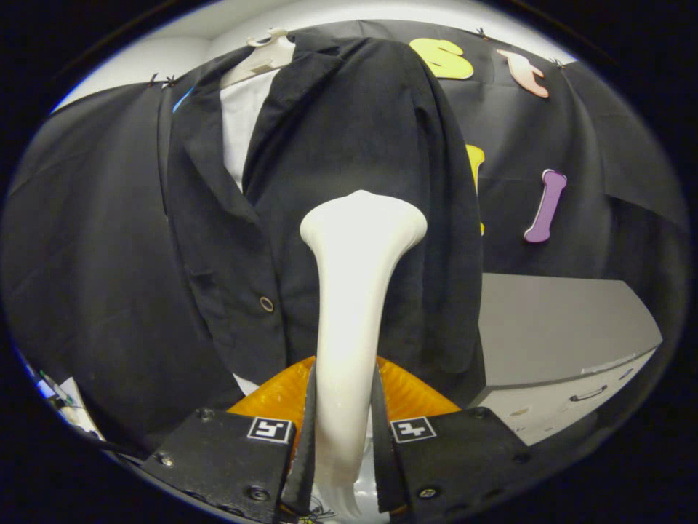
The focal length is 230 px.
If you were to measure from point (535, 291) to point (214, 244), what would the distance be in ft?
1.744

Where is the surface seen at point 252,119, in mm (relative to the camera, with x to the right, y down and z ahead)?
(-115, -197, 212)

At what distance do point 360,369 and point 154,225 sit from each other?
94.9cm

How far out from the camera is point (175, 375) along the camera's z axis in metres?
0.727

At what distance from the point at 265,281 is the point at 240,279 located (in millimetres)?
40

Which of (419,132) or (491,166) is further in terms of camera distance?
(491,166)

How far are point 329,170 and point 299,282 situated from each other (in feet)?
0.455

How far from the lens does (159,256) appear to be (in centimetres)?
68.1

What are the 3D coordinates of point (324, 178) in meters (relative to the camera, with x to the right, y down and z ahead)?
(-0.024, -0.095, 0.219)

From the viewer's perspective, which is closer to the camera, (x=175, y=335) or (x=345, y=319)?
(x=345, y=319)

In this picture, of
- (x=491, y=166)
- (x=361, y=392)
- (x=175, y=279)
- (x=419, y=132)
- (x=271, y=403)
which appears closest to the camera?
(x=271, y=403)

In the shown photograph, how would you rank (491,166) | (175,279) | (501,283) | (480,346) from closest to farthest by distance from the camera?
1. (480,346)
2. (501,283)
3. (491,166)
4. (175,279)

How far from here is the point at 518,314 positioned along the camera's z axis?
28.7 centimetres

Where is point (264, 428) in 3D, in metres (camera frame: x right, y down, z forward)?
(-0.029, 0.065, 0.055)

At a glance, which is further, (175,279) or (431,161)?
(175,279)

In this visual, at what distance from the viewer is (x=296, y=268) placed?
0.818 feet

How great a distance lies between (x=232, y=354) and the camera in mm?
323

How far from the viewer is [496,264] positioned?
63.1cm

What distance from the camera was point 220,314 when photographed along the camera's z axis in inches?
11.94

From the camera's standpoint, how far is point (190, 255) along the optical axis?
28.1cm

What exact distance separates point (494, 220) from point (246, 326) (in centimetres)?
68.4

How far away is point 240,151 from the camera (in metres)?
0.231
